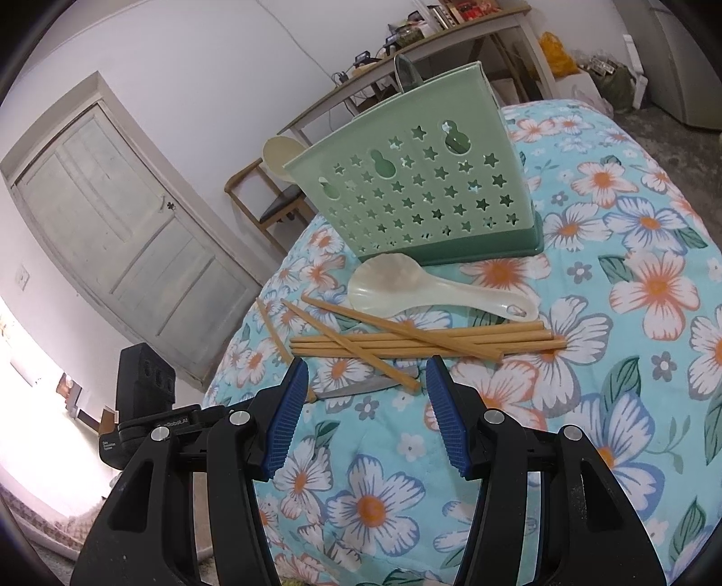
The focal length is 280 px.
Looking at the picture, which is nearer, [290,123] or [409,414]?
[409,414]

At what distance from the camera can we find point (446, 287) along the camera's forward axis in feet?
0.664

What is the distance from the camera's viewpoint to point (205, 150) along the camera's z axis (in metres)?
1.256

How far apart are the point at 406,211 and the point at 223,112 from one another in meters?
1.819

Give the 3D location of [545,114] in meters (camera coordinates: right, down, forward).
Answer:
(0.247, -0.255, 0.266)

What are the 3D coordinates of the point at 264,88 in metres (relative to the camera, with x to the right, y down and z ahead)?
(-0.758, -1.509, 1.487)

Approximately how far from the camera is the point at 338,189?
220mm

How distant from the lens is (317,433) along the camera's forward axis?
18.2cm

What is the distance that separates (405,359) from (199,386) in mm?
1602

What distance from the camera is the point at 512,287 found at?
17.0 centimetres

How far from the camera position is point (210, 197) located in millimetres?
1315

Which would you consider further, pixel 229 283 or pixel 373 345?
pixel 229 283

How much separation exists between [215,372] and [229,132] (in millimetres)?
1492

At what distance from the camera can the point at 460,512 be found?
0.098 metres

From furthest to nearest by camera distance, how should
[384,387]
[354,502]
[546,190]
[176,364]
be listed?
[176,364]
[546,190]
[384,387]
[354,502]

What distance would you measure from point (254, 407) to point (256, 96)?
2.120 meters

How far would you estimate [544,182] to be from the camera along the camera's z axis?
8.22 inches
